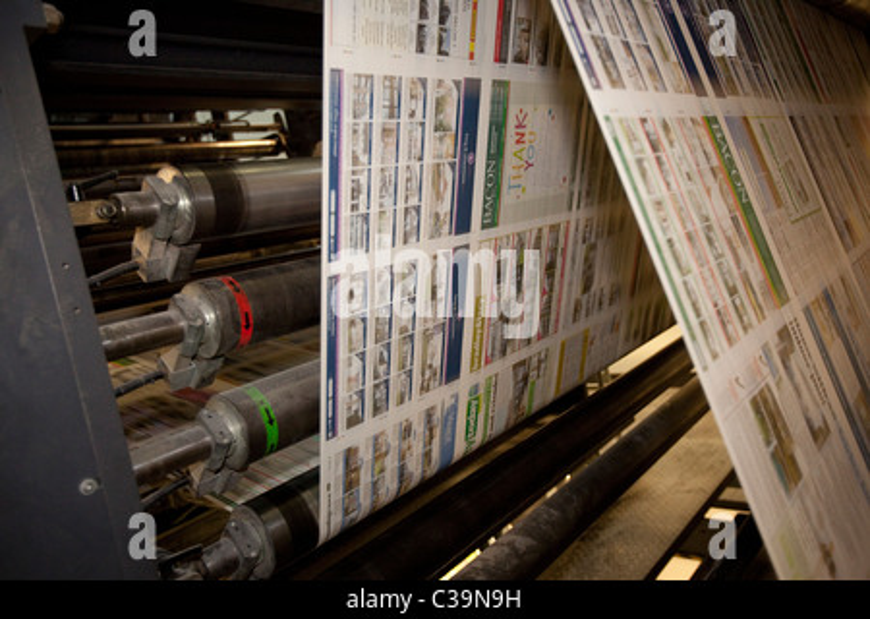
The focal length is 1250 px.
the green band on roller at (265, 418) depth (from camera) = 1.97 meters.
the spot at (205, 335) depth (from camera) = 1.98 meters.
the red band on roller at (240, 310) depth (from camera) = 2.00 meters.
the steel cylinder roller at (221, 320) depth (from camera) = 1.97 meters.
